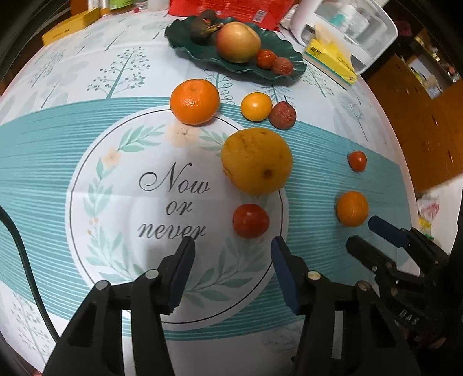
- If this scene were split into depth-ordered layers for compositing, would the layer for the big yellow citrus seen at (256,161) sit above the layer for the wrinkled reddish fruit seen at (283,66)?
- Yes
- Is the claim 'the tangerine seen at (194,102) is nearer the camera than the small red tomato seen at (266,59)' false?
- No
- From the camera's view, the small red tomato seen at (266,59) is not on which side of the tangerine seen at (194,102): right or left?
- Left
- If the tangerine seen at (194,102) is nudged a bit to the right in the camera view, does the horizontal gap between it and the dark red wrinkled fruit seen at (283,115) shrink?
- Yes
